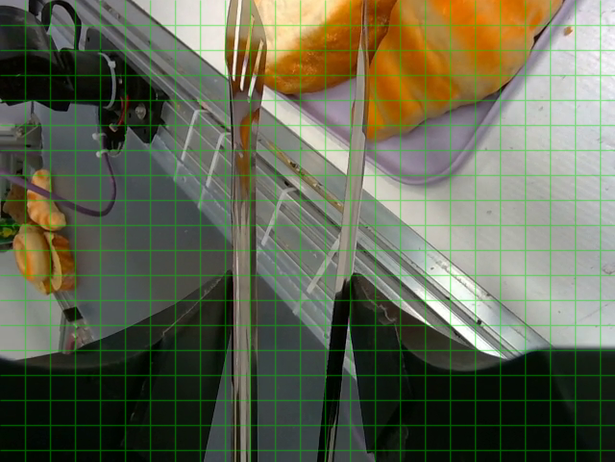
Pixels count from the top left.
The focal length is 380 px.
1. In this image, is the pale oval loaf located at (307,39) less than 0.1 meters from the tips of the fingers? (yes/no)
No
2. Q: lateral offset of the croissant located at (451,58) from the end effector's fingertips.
Right: 0.078 meters
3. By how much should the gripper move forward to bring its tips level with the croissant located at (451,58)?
0.107 meters
